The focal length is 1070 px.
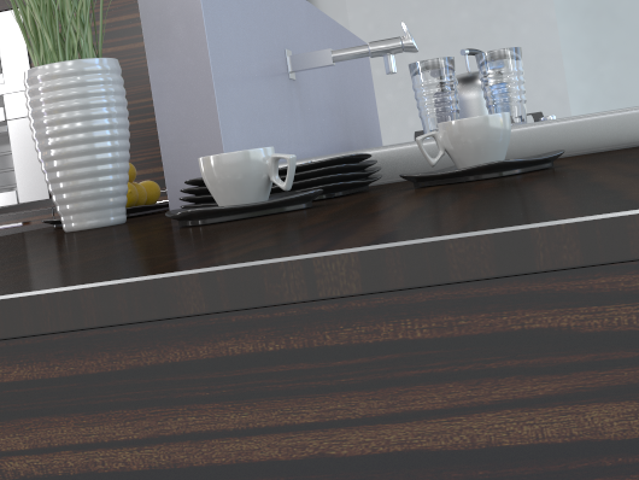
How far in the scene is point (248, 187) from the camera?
41.5 inches

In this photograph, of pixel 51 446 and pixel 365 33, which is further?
pixel 365 33

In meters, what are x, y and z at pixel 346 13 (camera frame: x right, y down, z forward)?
(0.13, -1.05, 4.94)

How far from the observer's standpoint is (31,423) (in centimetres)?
52

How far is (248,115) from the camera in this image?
1801 millimetres

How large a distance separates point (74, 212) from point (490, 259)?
1.16 metres

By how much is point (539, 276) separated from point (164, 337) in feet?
0.57

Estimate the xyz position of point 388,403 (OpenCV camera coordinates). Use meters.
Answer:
(0.03, 0.07, 0.49)

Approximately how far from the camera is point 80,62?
1514 millimetres

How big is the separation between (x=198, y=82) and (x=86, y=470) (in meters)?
1.14

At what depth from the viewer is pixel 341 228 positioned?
644 mm

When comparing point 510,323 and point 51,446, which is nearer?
point 510,323

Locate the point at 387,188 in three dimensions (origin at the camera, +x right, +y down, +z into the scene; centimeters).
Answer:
(8, -6, 131)

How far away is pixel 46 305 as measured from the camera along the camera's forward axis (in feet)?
1.67

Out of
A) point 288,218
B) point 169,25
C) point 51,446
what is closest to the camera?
point 51,446

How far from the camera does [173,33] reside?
5.26 feet

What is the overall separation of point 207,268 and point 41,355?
10cm

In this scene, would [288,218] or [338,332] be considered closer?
[338,332]

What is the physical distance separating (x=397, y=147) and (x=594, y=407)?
1.11 m

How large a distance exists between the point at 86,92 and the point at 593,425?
117 centimetres

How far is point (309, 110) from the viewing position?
2390 millimetres

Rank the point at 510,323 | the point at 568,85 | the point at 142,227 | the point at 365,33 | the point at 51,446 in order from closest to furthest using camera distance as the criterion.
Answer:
1. the point at 510,323
2. the point at 51,446
3. the point at 142,227
4. the point at 365,33
5. the point at 568,85

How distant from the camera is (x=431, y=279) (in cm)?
48
